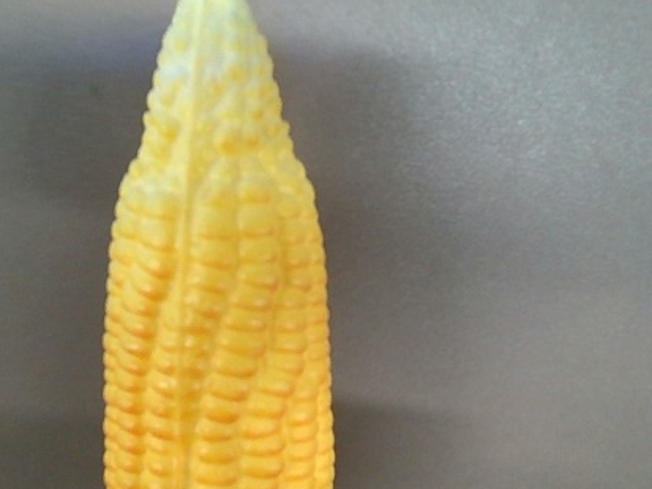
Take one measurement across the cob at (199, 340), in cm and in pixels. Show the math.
Actual size ≈ 4.1 cm
Edges: (104, 340), (327, 340)
Apparent size = 327 - 104 = 223 px
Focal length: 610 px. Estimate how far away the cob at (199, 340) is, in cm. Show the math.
Distance = focal length × actual size / apparent size = 610 × 4.1 / 223 = 11.2 cm
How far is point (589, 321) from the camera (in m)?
0.16
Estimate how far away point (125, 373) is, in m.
0.11
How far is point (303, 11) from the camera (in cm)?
13.9
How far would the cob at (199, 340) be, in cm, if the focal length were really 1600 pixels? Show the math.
Distance = focal length × actual size / apparent size = 1600 × 4.1 / 223 = 29.4 cm
